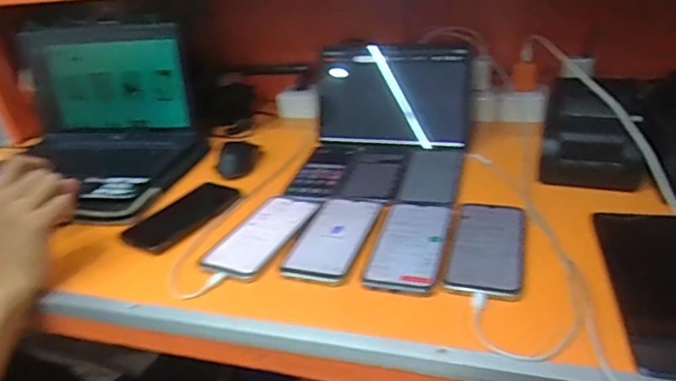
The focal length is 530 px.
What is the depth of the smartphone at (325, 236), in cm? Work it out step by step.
Opposite edges: (281, 273), (382, 205)
Physical size across the view ≈ 14.8 cm
Apparent size = √((382 - 281)² + (273 - 205)²) = 122 px
Depth = focal length · physical size / apparent size = 530 · 14.8 / 122 = 64.3 cm
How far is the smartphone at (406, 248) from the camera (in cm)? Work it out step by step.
Opposite edges: (416, 205), (397, 290)
Physical size across the view ≈ 10.1 cm
Apparent size = √((416 - 397)² + (290 - 205)²) = 87 px
Depth = focal length · physical size / apparent size = 530 · 10.1 / 87 = 61.5 cm
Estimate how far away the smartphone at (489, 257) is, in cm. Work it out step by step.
Opposite edges: (485, 205), (486, 294)
Physical size across the view ≈ 10.0 cm
Apparent size = √((486 - 485)² + (294 - 205)²) = 89 px
Depth = focal length · physical size / apparent size = 530 · 10.0 / 89 = 59.6 cm
